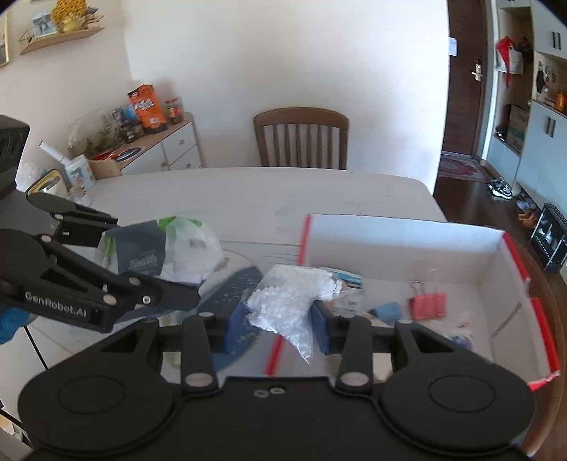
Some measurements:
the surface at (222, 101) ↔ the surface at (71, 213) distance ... 125 cm
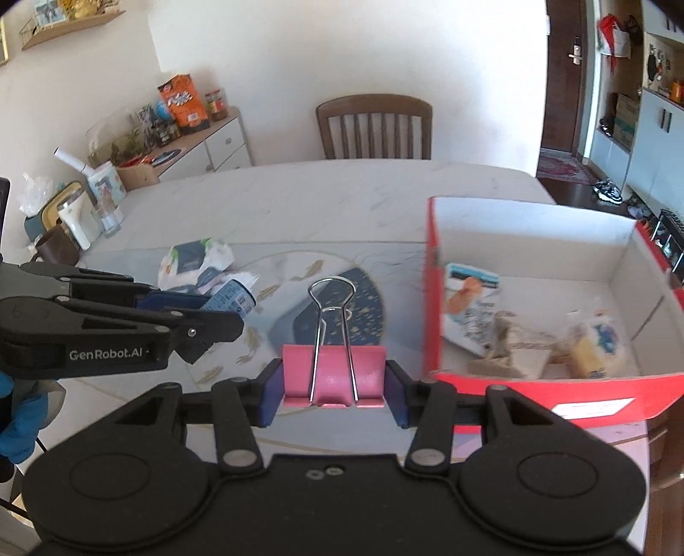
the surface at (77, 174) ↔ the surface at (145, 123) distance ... 47 cm
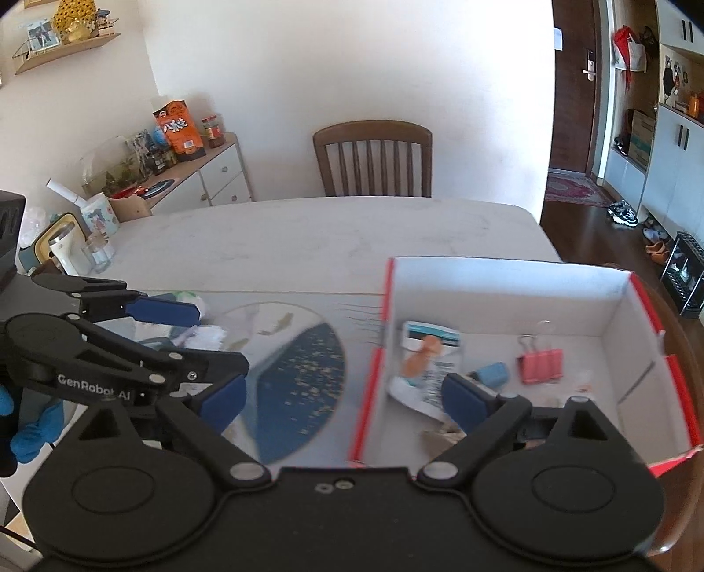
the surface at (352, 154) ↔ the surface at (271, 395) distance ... 109 cm
